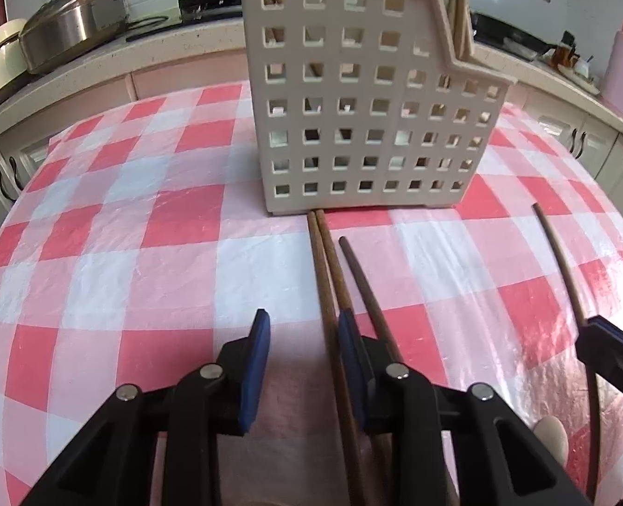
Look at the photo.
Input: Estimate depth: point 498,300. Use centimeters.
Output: 14.8 centimeters
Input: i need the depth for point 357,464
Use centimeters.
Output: 9.7 centimeters
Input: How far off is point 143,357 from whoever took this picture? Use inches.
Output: 4.8 inches
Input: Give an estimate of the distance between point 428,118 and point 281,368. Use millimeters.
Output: 147 millimeters
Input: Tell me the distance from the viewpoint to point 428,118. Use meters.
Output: 0.132 meters
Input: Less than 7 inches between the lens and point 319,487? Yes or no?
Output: yes
